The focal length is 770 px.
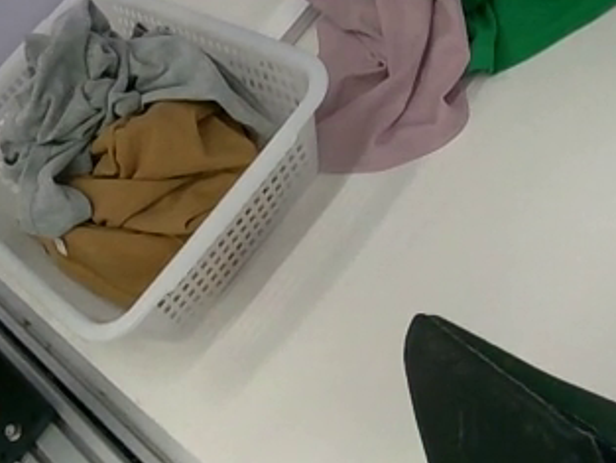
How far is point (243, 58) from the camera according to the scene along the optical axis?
620 mm

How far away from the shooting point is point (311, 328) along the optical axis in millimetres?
576

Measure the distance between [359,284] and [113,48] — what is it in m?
0.283

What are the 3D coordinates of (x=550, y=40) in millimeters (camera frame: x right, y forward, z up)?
(185, 629, 149)

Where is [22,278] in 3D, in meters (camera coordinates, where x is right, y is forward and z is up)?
(-0.214, 0.557, -0.036)

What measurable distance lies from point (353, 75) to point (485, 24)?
4.32 inches

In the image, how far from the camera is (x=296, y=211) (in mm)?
636

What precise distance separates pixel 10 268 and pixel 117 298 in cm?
8.5

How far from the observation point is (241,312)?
0.605 m

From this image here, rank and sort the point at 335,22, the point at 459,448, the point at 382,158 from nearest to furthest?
1. the point at 459,448
2. the point at 382,158
3. the point at 335,22

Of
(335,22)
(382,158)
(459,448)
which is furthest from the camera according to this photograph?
(335,22)

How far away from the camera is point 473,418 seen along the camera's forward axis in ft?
0.390

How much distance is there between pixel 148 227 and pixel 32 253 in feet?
0.373

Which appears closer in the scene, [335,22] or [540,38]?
[540,38]

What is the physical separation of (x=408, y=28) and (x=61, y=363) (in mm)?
407

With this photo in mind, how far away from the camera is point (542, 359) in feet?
1.663

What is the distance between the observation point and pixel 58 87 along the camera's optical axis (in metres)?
0.592

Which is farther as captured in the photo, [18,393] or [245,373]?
[18,393]

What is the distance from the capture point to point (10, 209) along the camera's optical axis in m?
0.714

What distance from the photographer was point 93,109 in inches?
23.34

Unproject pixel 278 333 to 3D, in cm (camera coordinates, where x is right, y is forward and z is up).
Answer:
(-2.3, 58.2, -7.7)

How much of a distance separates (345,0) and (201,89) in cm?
17.2

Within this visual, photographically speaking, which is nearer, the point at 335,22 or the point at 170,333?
the point at 170,333
